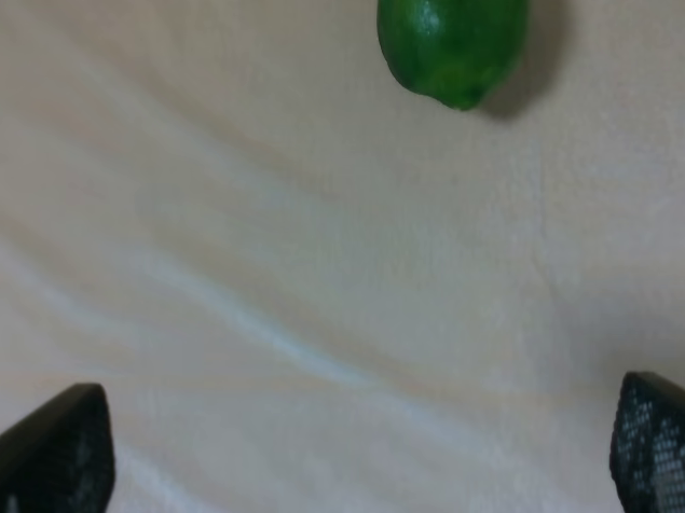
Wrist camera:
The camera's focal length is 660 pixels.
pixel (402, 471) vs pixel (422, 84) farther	pixel (402, 471)
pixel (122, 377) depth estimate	33.7 cm
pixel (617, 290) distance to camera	32.1 cm
